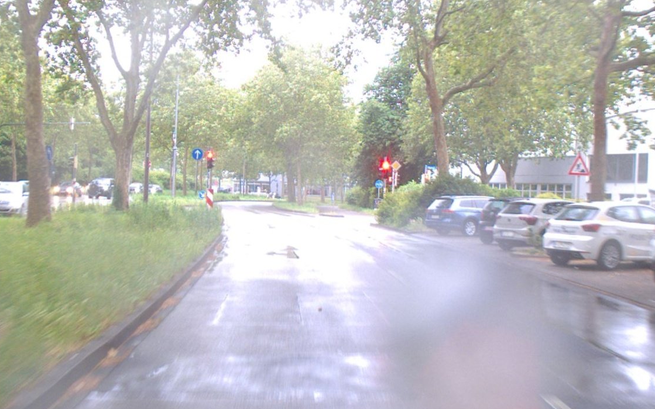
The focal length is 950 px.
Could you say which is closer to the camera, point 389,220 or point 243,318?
point 243,318

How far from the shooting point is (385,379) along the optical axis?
7247 millimetres

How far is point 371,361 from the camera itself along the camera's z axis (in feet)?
26.2

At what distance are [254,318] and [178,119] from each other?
70781mm

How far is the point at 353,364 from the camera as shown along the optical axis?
784 centimetres

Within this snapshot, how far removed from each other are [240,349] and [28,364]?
7.81 ft

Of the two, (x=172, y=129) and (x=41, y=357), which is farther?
(x=172, y=129)

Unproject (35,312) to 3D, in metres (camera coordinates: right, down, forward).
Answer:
(-2.34, 0.82, 7.64)

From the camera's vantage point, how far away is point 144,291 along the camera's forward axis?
11625 millimetres

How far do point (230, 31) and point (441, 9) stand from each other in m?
10.1

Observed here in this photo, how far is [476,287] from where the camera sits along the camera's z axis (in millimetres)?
14820

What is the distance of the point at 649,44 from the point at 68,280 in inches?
859

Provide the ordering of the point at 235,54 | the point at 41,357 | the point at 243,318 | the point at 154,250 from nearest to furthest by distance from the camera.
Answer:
the point at 41,357
the point at 243,318
the point at 154,250
the point at 235,54

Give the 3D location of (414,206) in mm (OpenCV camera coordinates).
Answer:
(3663, 84, 39569)

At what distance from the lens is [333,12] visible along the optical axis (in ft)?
137

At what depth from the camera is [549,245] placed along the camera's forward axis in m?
21.4

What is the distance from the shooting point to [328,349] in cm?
884

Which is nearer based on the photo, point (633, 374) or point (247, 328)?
point (633, 374)

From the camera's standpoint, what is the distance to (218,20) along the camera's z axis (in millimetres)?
38055

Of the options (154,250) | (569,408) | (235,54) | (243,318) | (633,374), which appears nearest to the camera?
(569,408)

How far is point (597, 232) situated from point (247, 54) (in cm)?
2541

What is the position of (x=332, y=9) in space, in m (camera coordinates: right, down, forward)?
(0.22, -7.89, 39.87)

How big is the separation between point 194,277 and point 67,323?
7785mm
